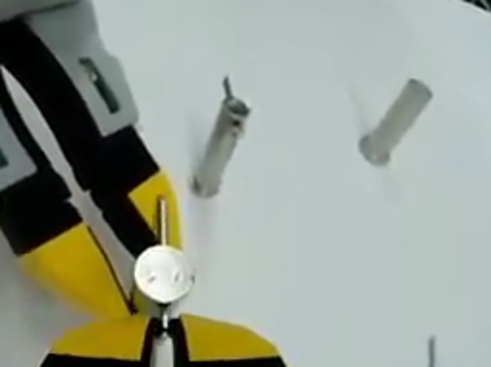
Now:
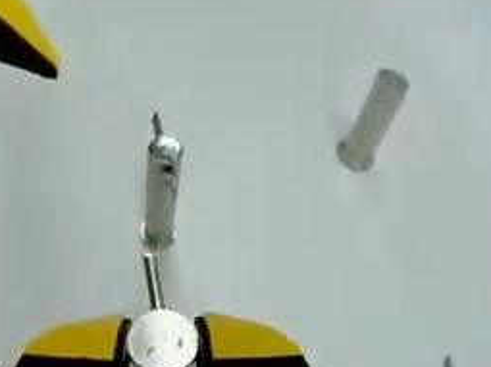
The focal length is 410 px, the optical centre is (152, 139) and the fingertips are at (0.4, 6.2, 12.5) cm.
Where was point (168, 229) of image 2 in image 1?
[216, 180]
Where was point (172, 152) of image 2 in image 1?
[243, 110]
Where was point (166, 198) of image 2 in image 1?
[223, 151]
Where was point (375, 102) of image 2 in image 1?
[401, 107]
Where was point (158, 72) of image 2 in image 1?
[208, 43]
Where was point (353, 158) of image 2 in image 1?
[372, 152]
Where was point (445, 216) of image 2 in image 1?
[444, 219]
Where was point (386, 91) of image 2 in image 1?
[413, 99]
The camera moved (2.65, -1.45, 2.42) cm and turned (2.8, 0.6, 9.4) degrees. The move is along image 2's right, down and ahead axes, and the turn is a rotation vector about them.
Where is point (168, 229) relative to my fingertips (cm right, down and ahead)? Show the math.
Match in image 1: (216, 180)
Lens distortion: small
Without the rotation = (216, 180) rotated by (-2.8, -0.6, -9.4) degrees = (219, 189)
Disparity in x = 219 - 168 = 51 px
Pixels from centre = 219 - 152 = 67 px
Depth = (focal length * move right - pixels from centre * move ahead) / disparity = (410 * 2.65 - 67 * 2.42) / 51 = (1086.5 - 162.14) / 51 = 924.36 / 51 = 18.1 cm
Right of the camera = (x - centre x) * depth / focal length = (168 - 152) * 18.1 / 410 = 0.7 cm
Down from the camera = (y - centre y) * depth / focal length = (229 - 139) * 18.1 / 410 = 4.0 cm
Offset = (right, down, depth) - fingertips = (0.7, 4.0, 18.1) - (0.4, 6.2, 12.5) = (0.3, -2.2, 5.6) cm
Would the fingertips close on that exact spot? no
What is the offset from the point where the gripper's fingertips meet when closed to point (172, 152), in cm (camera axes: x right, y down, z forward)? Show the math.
Match in image 1: (243, 110)
Lens distortion: small
Without the rotation = (243, 110) rotated by (-2.8, -0.6, -9.4) degrees = (234, 116)
Disparity in x = 234 - 172 = 62 px
Pixels from centre = 234 - 152 = 82 px
Depth = (focal length * move right - pixels from centre * move ahead) / disparity = (410 * 2.65 - 82 * 2.42) / 62 = (1086.5 - 198.44) / 62 = 888.06 / 62 = 14.3 cm
Right of the camera = (x - centre x) * depth / focal length = (172 - 152) * 14.3 / 410 = 0.7 cm
Down from the camera = (y - centre y) * depth / focal length = (152 - 139) * 14.3 / 410 = 0.5 cm
Offset = (right, down, depth) - fingertips = (0.7, 0.5, 14.3) - (0.4, 6.2, 12.5) = (0.3, -5.7, 1.8) cm
Would the fingertips close on that exact spot? no
